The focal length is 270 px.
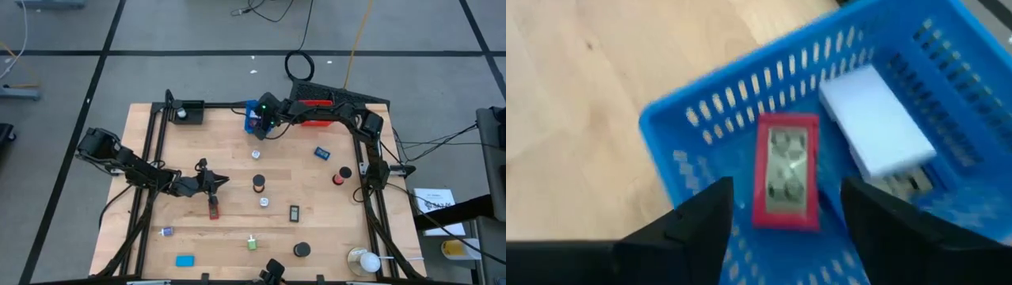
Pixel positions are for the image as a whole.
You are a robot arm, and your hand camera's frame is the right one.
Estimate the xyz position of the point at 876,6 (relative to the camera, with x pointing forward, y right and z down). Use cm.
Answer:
(12.2, 5.5, -6.3)

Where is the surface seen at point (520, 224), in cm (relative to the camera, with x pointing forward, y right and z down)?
(16.3, -14.6, 5.0)

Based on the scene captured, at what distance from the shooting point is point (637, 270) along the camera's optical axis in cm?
4.0

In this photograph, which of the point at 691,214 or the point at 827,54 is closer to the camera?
the point at 691,214

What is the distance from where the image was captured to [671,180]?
0.105 meters

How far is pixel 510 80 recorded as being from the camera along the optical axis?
190 mm

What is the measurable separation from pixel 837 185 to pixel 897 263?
0.080m

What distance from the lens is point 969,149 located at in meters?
0.137

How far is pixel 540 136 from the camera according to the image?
0.178m

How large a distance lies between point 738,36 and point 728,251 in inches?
5.62

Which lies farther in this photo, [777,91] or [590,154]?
[590,154]

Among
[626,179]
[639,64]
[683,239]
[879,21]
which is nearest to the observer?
[683,239]

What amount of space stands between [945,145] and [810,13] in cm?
12.4

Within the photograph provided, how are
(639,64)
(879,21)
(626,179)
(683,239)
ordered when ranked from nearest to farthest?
(683,239), (879,21), (626,179), (639,64)

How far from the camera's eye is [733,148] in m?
0.162

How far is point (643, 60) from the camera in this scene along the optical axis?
0.617 feet

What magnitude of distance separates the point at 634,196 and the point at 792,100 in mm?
112

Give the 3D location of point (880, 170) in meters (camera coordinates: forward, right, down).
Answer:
(0.127, 0.058, 0.013)

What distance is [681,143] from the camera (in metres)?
0.130

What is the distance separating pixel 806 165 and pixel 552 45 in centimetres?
20.5

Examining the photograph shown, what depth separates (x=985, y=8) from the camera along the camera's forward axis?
0.582 ft

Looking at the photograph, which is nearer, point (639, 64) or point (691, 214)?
point (691, 214)

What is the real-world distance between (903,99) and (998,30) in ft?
0.283
